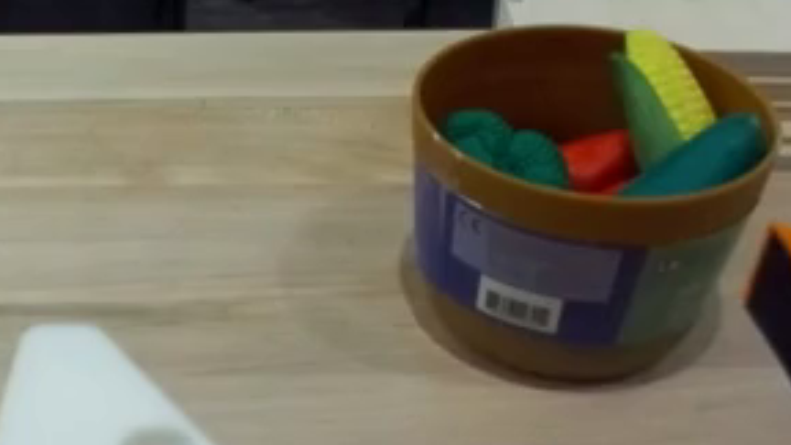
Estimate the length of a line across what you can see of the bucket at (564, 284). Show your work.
True size ≈ 15.4 cm
Edges: (594, 28), (594, 380)
Apparent size = 380 - 28 = 352 px
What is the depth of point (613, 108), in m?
0.450
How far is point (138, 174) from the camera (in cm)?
52.9
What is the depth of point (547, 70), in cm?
44.8
